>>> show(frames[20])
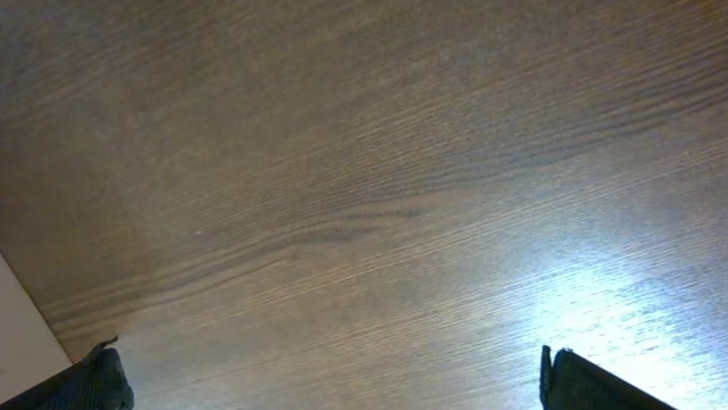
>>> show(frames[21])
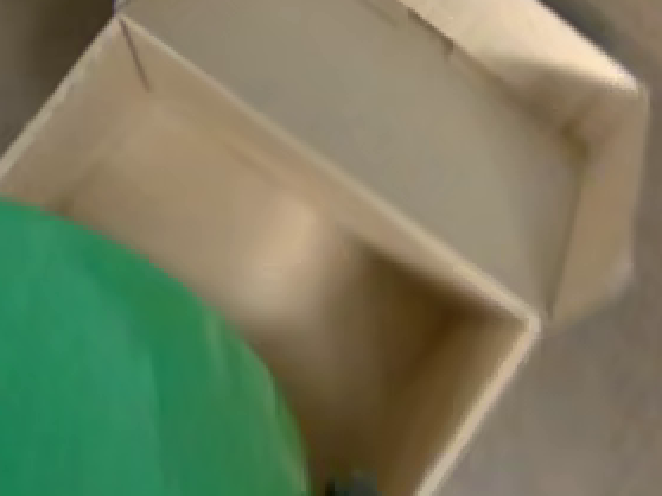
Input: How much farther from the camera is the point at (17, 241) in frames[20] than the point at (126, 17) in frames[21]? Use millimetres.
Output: 62
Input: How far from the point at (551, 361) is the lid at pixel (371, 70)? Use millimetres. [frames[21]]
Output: 173
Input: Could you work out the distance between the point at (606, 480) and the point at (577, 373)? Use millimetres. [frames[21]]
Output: 55
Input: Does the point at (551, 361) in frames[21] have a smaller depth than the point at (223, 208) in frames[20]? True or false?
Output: False.
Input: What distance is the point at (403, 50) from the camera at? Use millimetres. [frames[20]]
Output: 292
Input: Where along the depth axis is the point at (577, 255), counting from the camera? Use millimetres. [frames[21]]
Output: 309
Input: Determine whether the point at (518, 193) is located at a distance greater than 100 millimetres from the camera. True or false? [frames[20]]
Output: True.
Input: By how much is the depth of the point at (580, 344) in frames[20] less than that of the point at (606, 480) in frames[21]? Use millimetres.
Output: 69
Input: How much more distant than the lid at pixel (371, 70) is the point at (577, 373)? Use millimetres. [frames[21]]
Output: 64
